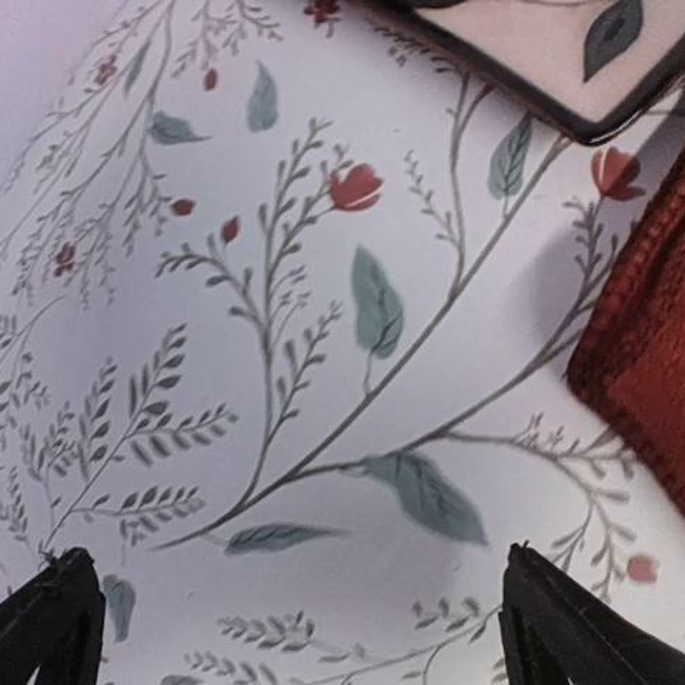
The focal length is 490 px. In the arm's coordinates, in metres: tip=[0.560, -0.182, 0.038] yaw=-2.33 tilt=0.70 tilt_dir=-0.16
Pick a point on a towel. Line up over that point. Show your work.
Towel: at (667, 356)
Where the gripper would land: (358, 536)
Offset right in the picture ≈ 0.075 m
Offset up in the picture ≈ 0.045 m
Picture right, in the arm's axes = (cos(yaw), sin(yaw)) = (cos(-2.33), sin(-2.33)) = (-0.688, -0.725)
Picture up, in the arm's axes = (-sin(yaw), cos(yaw)) = (0.725, -0.688)
Move = offset right * picture right + offset up * picture up = 0.075 * (-0.688, -0.725) + 0.045 * (0.725, -0.688) = (-0.019, -0.085) m
New position = tip + move = (0.560, -0.182) + (-0.019, -0.085) = (0.541, -0.267) m
Distance to move = sqrt((-0.019)^2 + (-0.085)^2) = 0.087 m
Lined up already (within 0.02 m)? 0.087 >= 0.02, so no
